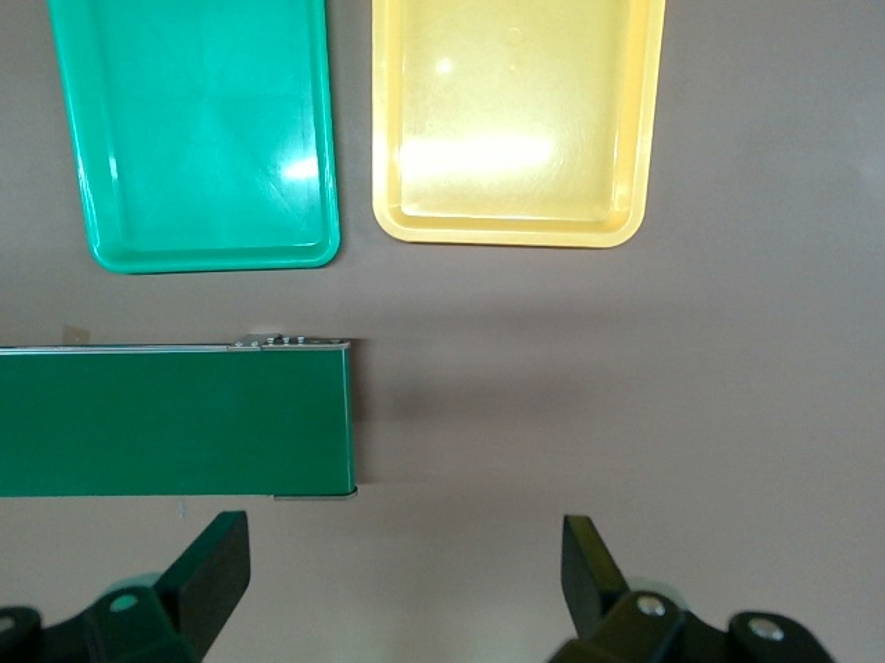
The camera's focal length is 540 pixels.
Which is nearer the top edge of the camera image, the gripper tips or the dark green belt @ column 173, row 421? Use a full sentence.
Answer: The dark green belt @ column 173, row 421 is closer to the top edge than the gripper tips.
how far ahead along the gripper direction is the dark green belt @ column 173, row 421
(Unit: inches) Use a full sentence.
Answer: Only counting the approach direction, the dark green belt @ column 173, row 421 is forward of the fingertip plane by 13.8 in.
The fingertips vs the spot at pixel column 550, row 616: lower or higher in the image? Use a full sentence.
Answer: In the image, the fingertips appear higher than the spot at pixel column 550, row 616.
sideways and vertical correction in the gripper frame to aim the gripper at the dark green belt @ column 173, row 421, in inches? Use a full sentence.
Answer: The sideways and vertical offset from the gripper's axis to the dark green belt @ column 173, row 421 is 9.9 in to the left and 2.6 in down.
